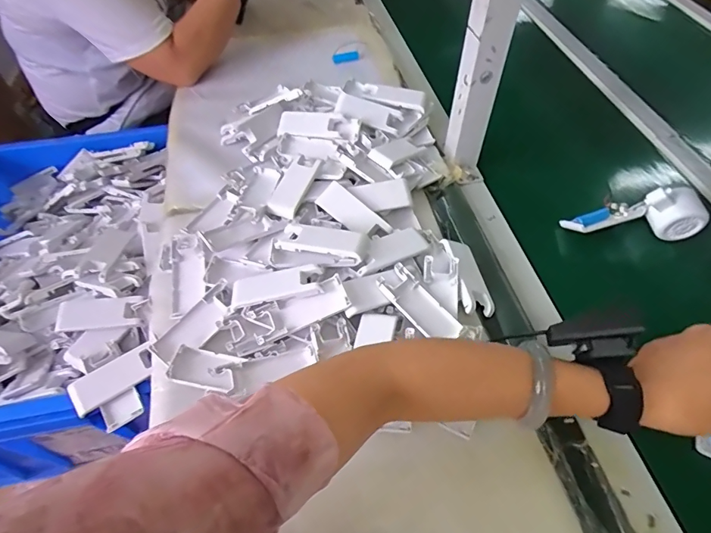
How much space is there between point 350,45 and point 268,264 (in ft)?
1.74

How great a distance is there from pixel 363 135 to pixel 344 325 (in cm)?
28.8

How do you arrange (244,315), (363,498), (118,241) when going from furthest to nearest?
(118,241)
(244,315)
(363,498)

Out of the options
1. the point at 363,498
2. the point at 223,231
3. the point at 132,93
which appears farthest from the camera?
the point at 132,93

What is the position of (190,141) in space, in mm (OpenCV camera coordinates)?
(-273, -207, 694)

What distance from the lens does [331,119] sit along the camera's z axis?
60.0 cm

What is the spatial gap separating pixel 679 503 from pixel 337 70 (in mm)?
917

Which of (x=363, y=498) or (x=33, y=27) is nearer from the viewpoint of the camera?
(x=363, y=498)

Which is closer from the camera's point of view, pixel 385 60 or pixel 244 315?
pixel 244 315

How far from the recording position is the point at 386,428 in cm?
38.9

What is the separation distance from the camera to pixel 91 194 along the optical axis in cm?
73.4

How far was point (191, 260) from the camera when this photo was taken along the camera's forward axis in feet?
1.63

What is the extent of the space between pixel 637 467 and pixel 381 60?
790 millimetres

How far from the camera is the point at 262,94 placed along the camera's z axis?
29.47 inches

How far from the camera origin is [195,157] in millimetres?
696

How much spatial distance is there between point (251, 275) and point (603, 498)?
15.99 inches

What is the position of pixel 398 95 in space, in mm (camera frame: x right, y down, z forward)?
(68, -270, 662)

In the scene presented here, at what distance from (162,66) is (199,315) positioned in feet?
1.73

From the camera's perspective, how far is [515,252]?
56.4cm

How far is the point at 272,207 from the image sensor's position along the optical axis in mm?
532

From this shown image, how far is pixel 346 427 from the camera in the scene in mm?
296

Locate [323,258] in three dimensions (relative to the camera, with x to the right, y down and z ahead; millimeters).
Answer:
(-36, -9, 475)
